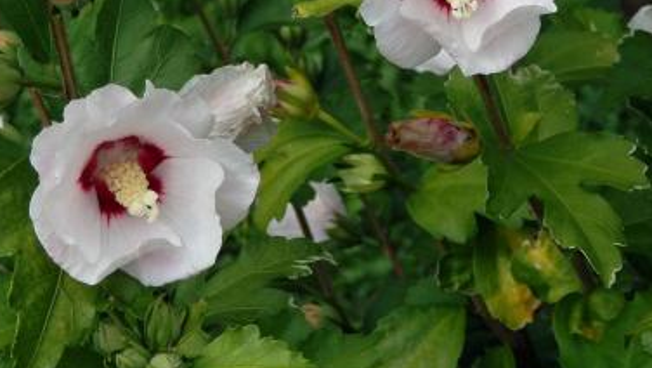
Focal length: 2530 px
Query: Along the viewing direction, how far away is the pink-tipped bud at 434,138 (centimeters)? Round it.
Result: 107
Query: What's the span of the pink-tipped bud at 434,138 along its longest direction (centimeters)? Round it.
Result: 4
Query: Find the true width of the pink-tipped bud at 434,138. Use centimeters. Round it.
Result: 2
